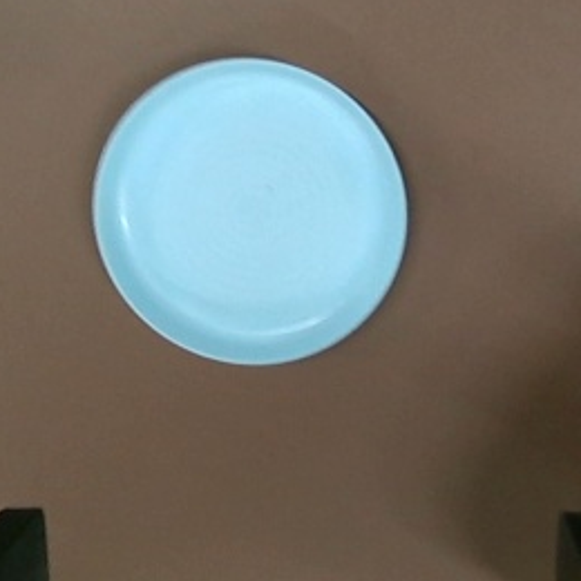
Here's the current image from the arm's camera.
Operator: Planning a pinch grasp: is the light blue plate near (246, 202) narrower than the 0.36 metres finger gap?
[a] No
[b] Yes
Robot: b
